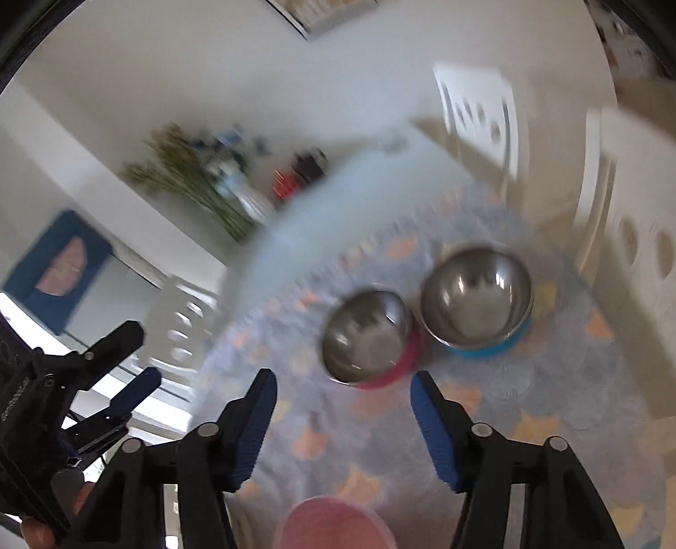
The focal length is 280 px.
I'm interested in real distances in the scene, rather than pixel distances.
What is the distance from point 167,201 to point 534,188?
105.8cm

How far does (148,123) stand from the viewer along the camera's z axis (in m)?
0.69

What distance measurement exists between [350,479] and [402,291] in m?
0.26

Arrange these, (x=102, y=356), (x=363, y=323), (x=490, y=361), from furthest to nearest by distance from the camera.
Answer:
(x=363, y=323) → (x=490, y=361) → (x=102, y=356)

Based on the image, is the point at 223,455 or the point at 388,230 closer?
the point at 223,455

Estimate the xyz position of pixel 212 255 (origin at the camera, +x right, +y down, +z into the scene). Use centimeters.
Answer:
(-44.6, -7.7, 91.6)

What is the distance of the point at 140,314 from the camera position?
1.06 metres

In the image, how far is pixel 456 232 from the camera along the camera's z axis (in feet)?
1.30

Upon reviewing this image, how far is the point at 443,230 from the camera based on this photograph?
416 millimetres

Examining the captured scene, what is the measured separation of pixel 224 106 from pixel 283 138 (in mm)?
233

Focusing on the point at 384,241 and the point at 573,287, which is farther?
the point at 384,241

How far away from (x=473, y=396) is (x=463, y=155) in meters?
0.66

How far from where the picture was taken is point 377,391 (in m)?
0.31

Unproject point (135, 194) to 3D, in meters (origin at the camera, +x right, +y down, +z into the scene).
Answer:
(-0.657, -0.285, 0.703)

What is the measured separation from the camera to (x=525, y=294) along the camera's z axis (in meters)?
0.23

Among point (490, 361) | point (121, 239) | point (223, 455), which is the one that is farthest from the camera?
point (121, 239)

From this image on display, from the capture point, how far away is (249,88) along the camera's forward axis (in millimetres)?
696

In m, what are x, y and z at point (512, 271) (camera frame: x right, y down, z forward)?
(0.179, -0.007, 0.245)

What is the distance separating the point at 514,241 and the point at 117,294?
1437 millimetres

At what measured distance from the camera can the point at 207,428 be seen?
0.07 m

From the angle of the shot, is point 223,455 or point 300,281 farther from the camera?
point 300,281

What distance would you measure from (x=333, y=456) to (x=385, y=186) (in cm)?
54.8

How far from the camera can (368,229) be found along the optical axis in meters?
0.54
